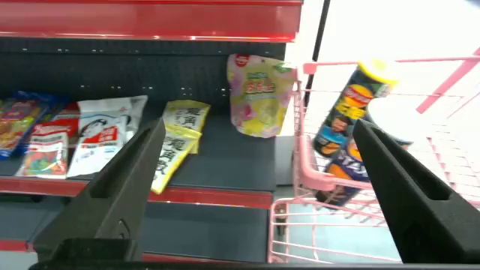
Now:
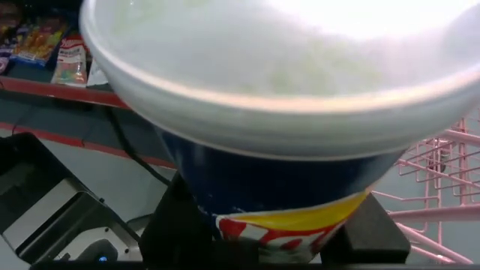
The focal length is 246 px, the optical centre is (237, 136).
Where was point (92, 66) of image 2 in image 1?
[77, 153]
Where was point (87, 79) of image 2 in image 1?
[68, 168]
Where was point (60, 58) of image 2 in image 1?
[33, 147]
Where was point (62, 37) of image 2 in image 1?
[35, 123]
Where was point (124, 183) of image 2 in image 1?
out of view
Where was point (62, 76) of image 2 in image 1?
[33, 167]
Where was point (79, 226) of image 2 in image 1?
out of view
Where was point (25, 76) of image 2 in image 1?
out of view
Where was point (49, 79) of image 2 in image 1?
[14, 171]
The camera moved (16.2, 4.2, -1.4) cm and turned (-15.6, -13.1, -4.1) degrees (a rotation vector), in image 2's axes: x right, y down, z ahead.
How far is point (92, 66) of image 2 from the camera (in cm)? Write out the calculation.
Same point in image 1: (77, 153)
Lens distortion: small
Corrected for the turn = (77, 153) rotated by (15.6, 13.1, 4.1) degrees = (147, 78)
Disparity in x = 147 − 92 = 55 px
Pixels from centre = 147 − 237 = -90 px
Depth = (focal length × move right − pixels from centre × move ahead) / disparity = (246 × 16.2 − (-90) × (-1.4)) / 55 = (3985.2 − 126) / 55 = 3859.2 / 55 = 70.2 cm
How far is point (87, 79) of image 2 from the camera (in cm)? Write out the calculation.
Same point in image 1: (68, 168)
Lens distortion: small
Corrected for the turn = (68, 168) rotated by (15.6, 13.1, 4.1) degrees = (141, 92)
Disparity in x = 141 − 87 = 54 px
Pixels from centre = 141 − 237 = -96 px
Depth = (focal length × move right − pixels from centre × move ahead) / disparity = (246 × 16.2 − (-96) × (-1.4)) / 54 = (3985.2 − 134.4) / 54 = 3850.8 / 54 = 71.3 cm
